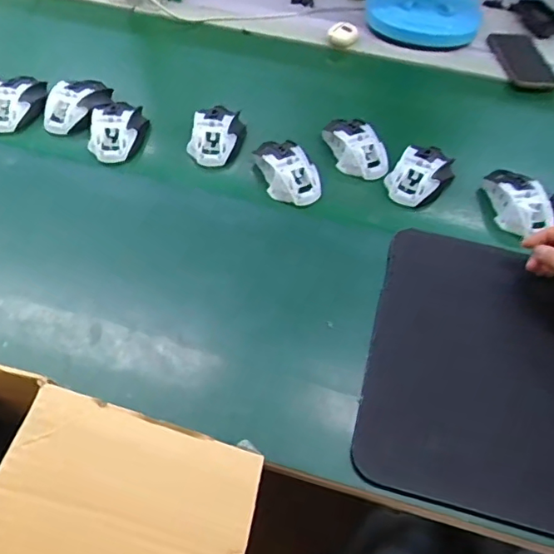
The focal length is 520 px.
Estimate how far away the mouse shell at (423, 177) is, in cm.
67.8
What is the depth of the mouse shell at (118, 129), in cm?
70.1
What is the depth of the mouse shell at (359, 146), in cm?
70.2
